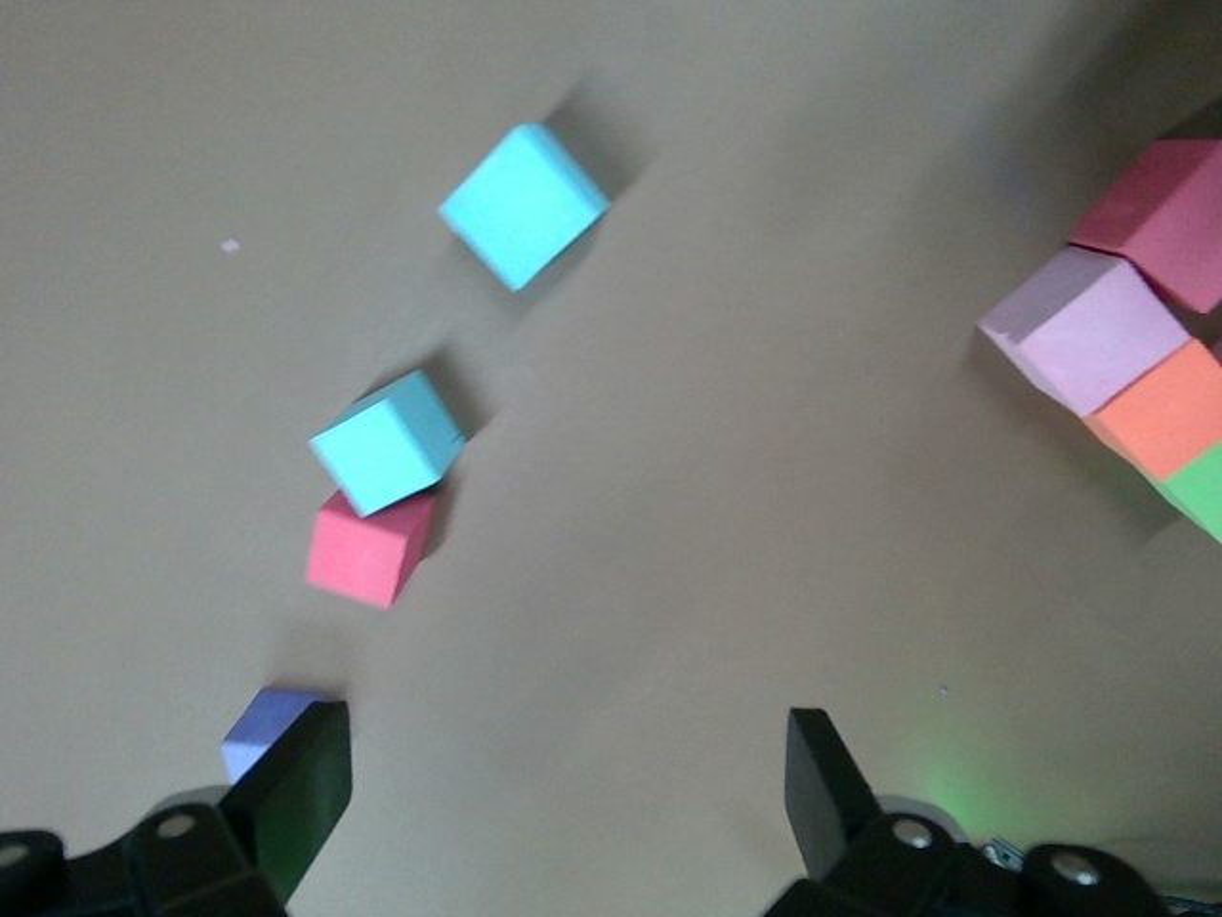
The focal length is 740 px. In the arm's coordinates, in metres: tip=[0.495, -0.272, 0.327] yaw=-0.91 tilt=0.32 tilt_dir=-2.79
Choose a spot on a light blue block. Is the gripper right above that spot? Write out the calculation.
Light blue block: at (527, 199)
Where the gripper would land: (652, 363)
Gap right in the image ≈ -0.061 m
Gap up in the image ≈ 0.102 m
Image right, in the arm's axes = (cos(yaw), sin(yaw)) = (cos(-0.91), sin(-0.91)) = (0.614, -0.790)
Image up, in the arm's axes = (-sin(yaw), cos(yaw)) = (0.790, 0.614)
Move = gap right × image right + gap up × image up = -0.061 × (0.614, -0.790) + 0.102 × (0.790, 0.614) = (0.043, 0.111) m
Target = tip + move = (0.495, -0.272) + (0.043, 0.111) = (0.538, -0.161) m
Length of the move = √(0.043² + 0.111²) = 0.119 m
Lined up (within 0.02 m)? 0.119 ≥ 0.02, so no
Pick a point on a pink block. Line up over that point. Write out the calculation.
Pink block: at (363, 558)
Where the gripper would land: (652, 363)
Gap right in the image ≈ -0.185 m
Gap up in the image ≈ -0.118 m
Image right, in the arm's axes = (cos(yaw), sin(yaw)) = (cos(-0.91), sin(-0.91)) = (0.614, -0.790)
Image up, in the arm's axes = (-sin(yaw), cos(yaw)) = (0.790, 0.614)
Move = gap right × image right + gap up × image up = -0.185 × (0.614, -0.790) + (-0.118) × (0.790, 0.614) = (-0.207, 0.074) m
Target = tip + move = (0.495, -0.272) + (-0.207, 0.074) = (0.288, -0.198) m
Length of the move = √((-0.207)² + 0.074²) = 0.220 m
Lined up to begin with (within 0.02 m)? 0.220 ≥ 0.02, so no
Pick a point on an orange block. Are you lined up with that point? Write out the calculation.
Orange block: at (1165, 419)
Where the gripper would land: (652, 363)
Gap right in the image ≈ 0.282 m
Gap up in the image ≈ -0.012 m
Image right, in the arm's axes = (cos(yaw), sin(yaw)) = (cos(-0.91), sin(-0.91)) = (0.614, -0.790)
Image up, in the arm's axes = (-sin(yaw), cos(yaw)) = (0.790, 0.614)
Move = gap right × image right + gap up × image up = 0.282 × (0.614, -0.790) + (-0.012) × (0.790, 0.614) = (0.164, -0.230) m
Target = tip + move = (0.495, -0.272) + (0.164, -0.230) = (0.659, -0.502) m
Length of the move = √(0.164² + (-0.230)²) = 0.282 m
Lined up (within 0.02 m)? 0.282 ≥ 0.02, so no
